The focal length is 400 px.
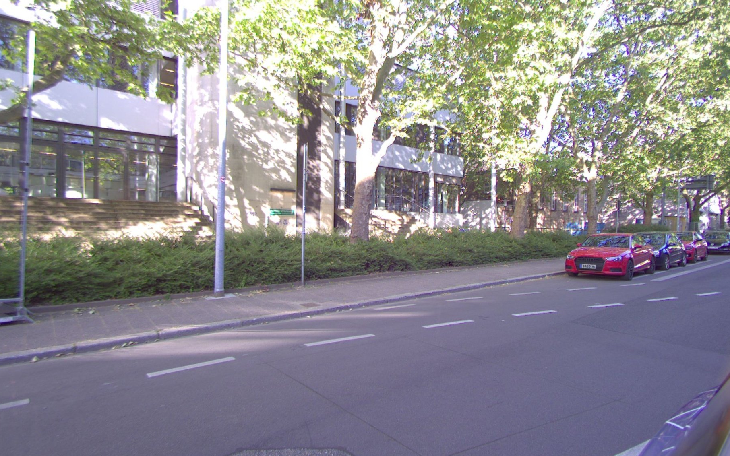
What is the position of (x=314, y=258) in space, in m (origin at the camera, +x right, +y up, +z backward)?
(-1.28, -0.74, -10.05)

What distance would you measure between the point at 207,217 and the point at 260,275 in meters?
8.73

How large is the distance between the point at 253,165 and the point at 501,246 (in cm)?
1069

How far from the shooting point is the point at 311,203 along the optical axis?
19.1 m

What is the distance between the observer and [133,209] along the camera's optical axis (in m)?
14.2

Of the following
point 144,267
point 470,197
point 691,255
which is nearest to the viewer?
point 144,267

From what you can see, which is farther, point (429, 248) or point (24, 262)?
point (429, 248)

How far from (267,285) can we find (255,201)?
30.0 feet

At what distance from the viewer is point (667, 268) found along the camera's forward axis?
1549cm

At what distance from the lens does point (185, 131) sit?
16.1 metres

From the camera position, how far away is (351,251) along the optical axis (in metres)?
10.7

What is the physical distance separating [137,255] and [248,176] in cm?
961

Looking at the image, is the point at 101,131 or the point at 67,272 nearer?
the point at 67,272

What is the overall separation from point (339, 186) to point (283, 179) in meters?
4.15

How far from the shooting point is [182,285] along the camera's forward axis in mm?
7796

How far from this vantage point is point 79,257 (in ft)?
23.4

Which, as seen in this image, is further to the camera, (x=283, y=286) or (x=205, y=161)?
(x=205, y=161)

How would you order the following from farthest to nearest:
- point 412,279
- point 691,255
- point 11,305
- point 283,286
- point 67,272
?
point 691,255 → point 412,279 → point 283,286 → point 67,272 → point 11,305

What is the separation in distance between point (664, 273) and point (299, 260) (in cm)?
1242

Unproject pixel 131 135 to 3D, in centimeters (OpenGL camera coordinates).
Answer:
(-1326, 507, -2241)

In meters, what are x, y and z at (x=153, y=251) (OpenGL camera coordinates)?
(-4.50, -0.48, -8.42)

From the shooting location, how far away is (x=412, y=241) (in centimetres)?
1342

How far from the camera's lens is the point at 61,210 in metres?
12.6
